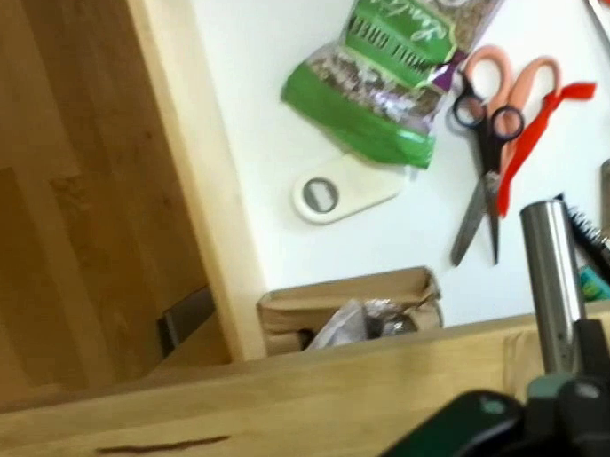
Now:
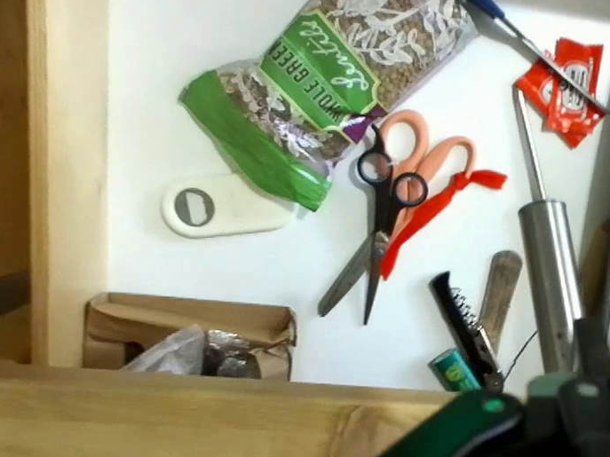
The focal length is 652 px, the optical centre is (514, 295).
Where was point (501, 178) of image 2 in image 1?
[591, 87]
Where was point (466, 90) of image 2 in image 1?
[536, 9]
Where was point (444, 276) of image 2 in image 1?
[559, 198]
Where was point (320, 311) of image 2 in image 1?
[453, 262]
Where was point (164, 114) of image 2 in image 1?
[273, 115]
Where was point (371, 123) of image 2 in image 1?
[456, 69]
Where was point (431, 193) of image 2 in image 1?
[528, 120]
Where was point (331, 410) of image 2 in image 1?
[496, 341]
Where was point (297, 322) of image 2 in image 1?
[435, 277]
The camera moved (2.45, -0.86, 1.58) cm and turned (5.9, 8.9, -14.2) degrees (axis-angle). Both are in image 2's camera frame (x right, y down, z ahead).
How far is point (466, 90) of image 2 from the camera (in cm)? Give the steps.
Same point in image 1: (536, 9)
Lens distortion: small
Without the rotation = (536, 9) rotated by (-5.9, -8.9, 14.2) degrees = (495, 87)
Shift in x = 495 − 466 = 29 px
Pixels from centre = 495 − 514 = -19 px
Depth = (focal length × move right − pixels from centre × move ahead) ÷ shift = (652 × 2.45 − (-19) × 1.58) ÷ 29 = (1597.4 − (-30.02)) ÷ 29 = 1627.42 ÷ 29 = 56.1 cm
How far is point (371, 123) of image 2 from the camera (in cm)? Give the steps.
Same point in image 1: (456, 69)
Lens distortion: small
Without the rotation = (456, 69) rotated by (-5.9, -8.9, 14.2) degrees = (405, 118)
Shift in x = 405 − 371 = 34 px
Pixels from centre = 405 − 514 = -109 px
Depth = (focal length × move right − pixels from centre × move ahead) ÷ shift = (652 × 2.45 − (-109) × 1.58) ÷ 34 = (1597.4 − (-172.22)) ÷ 34 = 1769.62 ÷ 34 = 52.0 cm
